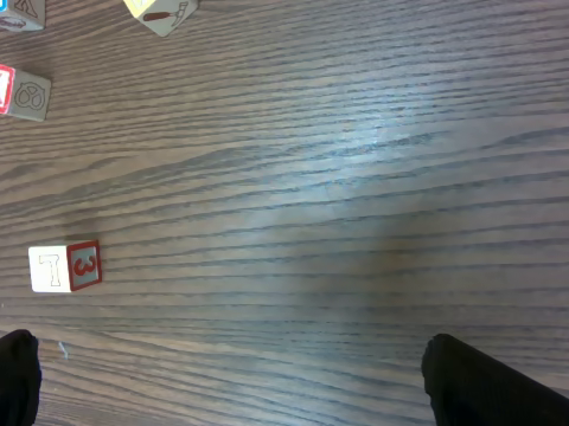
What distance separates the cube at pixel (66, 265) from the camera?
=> ~23.4 cm
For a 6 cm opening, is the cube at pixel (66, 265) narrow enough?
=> yes
